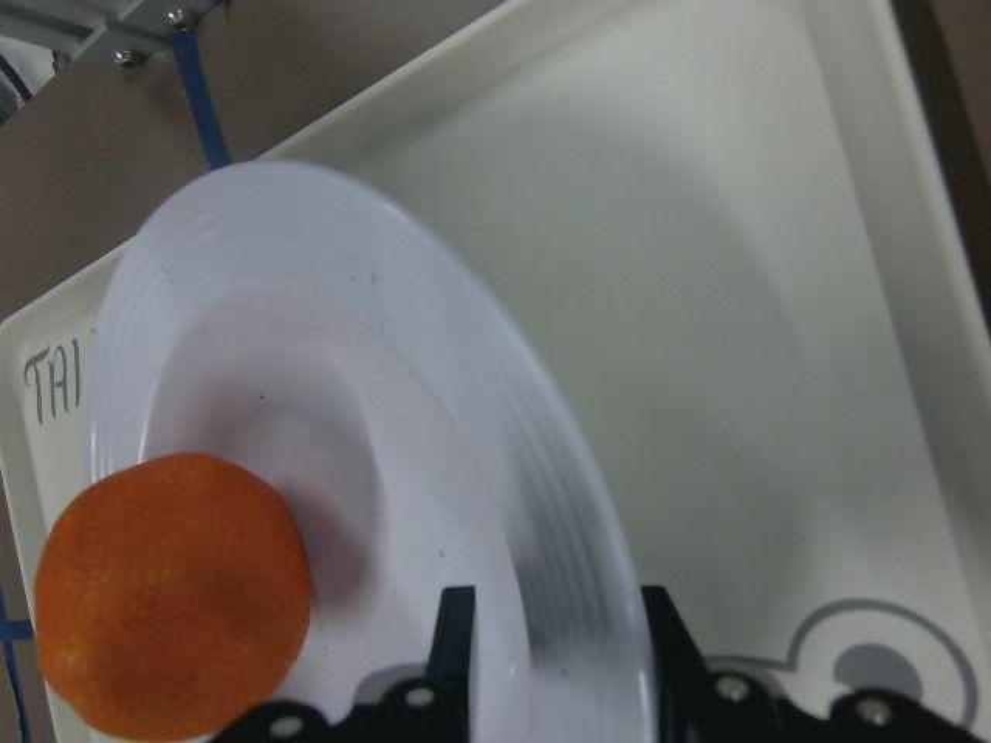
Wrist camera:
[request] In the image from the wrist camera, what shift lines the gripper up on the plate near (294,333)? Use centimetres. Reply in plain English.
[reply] Lining the jaws up with the plate requires a translation of 6.9 centimeters to the left and 6.3 centimeters up.
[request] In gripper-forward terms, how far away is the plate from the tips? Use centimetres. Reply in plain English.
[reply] Only counting the approach direction, the plate is forward of the fingertip plane by 4.9 centimeters.
